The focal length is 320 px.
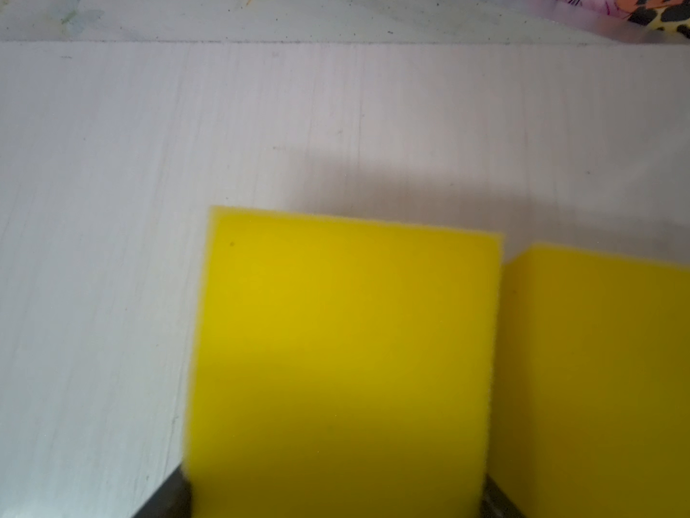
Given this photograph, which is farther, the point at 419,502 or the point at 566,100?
the point at 566,100

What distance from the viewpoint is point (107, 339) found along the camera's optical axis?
118 mm

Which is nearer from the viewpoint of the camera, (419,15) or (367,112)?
(367,112)

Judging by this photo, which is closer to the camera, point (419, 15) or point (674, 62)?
point (674, 62)

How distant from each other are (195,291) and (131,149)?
7.0cm

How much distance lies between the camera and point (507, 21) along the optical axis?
0.791ft

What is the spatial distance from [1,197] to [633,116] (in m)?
0.268

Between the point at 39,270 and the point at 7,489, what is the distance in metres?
0.075

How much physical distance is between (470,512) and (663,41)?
334mm

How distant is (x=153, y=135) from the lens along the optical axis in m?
0.142

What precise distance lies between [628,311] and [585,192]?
0.055m

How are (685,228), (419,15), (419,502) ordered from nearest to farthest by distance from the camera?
(419,502)
(685,228)
(419,15)

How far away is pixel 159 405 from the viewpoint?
11.1 centimetres

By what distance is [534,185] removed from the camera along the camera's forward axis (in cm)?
13.3

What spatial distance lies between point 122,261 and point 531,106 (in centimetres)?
17.8

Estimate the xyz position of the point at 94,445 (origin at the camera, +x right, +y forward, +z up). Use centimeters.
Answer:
(-8.9, 10.7, -6.2)

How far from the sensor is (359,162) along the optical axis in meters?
0.137

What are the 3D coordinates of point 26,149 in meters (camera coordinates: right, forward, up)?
(-0.144, 0.141, 0.046)

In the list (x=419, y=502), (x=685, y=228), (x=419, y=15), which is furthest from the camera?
(x=419, y=15)

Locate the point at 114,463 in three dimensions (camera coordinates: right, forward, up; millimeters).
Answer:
(-81, 106, -67)

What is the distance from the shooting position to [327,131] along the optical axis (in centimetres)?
14.1

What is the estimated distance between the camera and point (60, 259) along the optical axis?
0.127 metres

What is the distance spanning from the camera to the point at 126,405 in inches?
4.38
